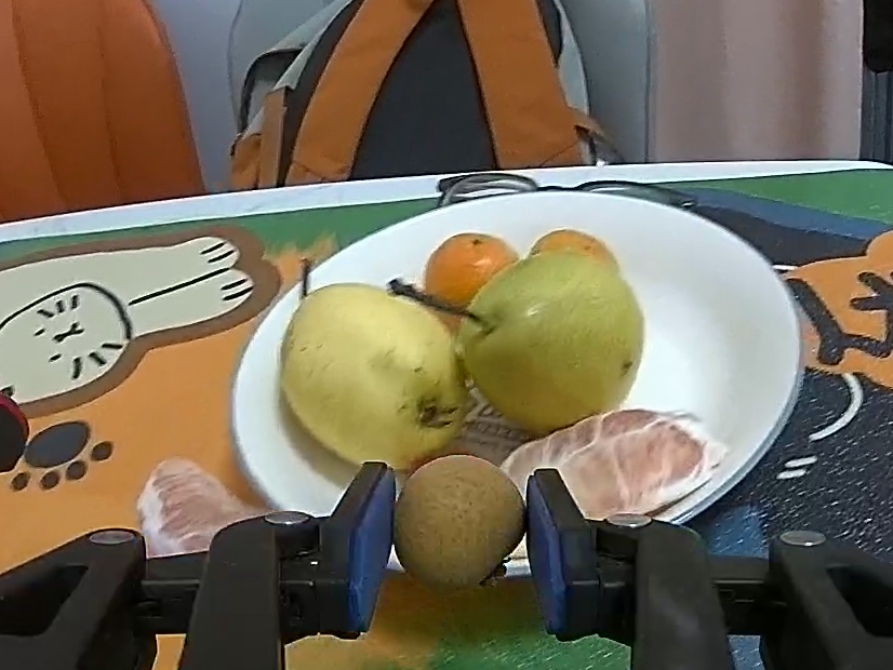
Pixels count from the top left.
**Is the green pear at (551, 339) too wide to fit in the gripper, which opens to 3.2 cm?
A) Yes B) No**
A) Yes

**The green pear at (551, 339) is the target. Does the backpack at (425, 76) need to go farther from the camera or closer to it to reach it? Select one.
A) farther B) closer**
B) closer

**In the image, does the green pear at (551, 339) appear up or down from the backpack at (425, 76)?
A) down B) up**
A) down

